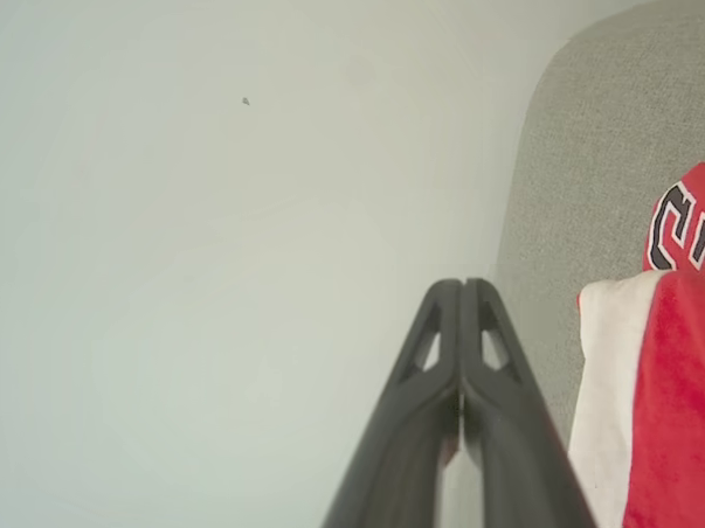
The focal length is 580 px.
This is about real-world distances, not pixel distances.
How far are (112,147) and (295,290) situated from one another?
203mm

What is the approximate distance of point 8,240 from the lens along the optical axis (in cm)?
51.7

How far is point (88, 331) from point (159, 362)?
0.215 feet

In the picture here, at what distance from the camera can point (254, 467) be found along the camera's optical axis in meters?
0.64

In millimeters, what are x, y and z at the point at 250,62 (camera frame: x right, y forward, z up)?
(-90, 536, 181)

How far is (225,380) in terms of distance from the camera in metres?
0.60

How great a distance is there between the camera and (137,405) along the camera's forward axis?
58.4cm

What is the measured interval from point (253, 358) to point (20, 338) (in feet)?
0.62

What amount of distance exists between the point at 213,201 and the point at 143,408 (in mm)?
202

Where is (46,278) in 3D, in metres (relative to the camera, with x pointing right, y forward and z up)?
(-0.248, 0.533, -0.011)

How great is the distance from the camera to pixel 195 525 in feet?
2.07

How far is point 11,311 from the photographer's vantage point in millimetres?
530

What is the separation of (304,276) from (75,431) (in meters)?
0.24

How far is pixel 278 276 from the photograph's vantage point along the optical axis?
0.59m

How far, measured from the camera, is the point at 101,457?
584mm

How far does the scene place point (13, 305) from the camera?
1.739ft

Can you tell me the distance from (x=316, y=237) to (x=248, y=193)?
0.08m

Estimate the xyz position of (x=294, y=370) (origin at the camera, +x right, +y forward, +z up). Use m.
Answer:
(-0.058, 0.623, -0.109)
